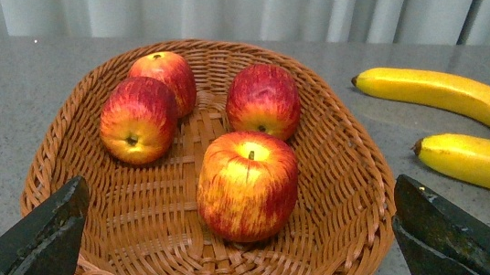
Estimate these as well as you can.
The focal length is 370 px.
wrist camera vertical offset from the gripper axis to the brown wicker basket at (151, 261)
(A) 5.5 inches down
(B) 5.5 inches up
Answer:
(A)
How much does the wrist need to advance for the fingertips to be even with the curved banana at (463, 158)?
(A) 20.9 inches
(B) 12.1 inches
(C) 4.0 inches
(D) 7.0 inches
Answer:
(D)
Distance from the jaw tips to the brown wicker basket at (151, 261) along the approach axis?
(A) 0.9 inches
(B) 1.4 inches
(C) 3.1 inches
(D) 2.1 inches
Answer:
(C)
remaining gripper advance to the red apple at (262, 103)?
(A) 3.0 inches
(B) 7.7 inches
(C) 4.8 inches
(D) 12.5 inches
Answer:
(B)
left/right distance from the fingertips to the curved banana at (463, 158)
(A) 8.8 inches to the left
(B) 8.8 inches to the right
Answer:
(B)
I'm aiming for the red apple at (262, 103): left or right from here?
(A) left
(B) right
Answer:
(B)
